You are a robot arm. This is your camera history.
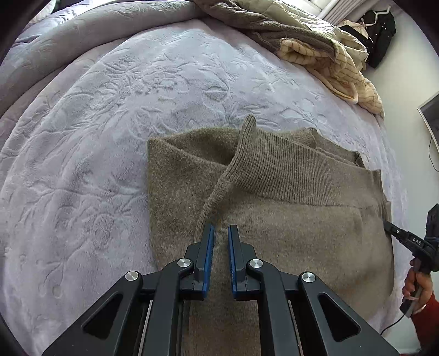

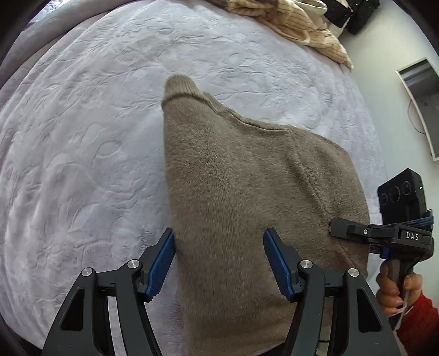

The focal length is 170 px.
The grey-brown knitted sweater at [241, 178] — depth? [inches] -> 6 inches
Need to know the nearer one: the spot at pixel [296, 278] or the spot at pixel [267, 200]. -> the spot at pixel [296, 278]
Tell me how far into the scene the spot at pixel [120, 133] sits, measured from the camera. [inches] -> 6 inches
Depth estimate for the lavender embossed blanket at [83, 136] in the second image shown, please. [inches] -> 6 inches
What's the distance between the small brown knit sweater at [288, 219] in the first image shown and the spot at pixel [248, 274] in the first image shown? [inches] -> 3 inches
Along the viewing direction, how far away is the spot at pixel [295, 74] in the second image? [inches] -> 11 inches
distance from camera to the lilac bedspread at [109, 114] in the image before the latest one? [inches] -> 5 inches
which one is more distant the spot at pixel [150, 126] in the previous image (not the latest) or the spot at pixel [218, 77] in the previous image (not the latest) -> the spot at pixel [218, 77] in the previous image (not the latest)
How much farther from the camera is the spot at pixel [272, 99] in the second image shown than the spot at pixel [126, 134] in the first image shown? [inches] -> 5 inches
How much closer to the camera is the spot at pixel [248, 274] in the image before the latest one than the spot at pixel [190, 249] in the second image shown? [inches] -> 1 inch
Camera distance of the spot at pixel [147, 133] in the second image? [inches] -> 7 inches
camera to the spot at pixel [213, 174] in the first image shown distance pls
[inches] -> 6 inches
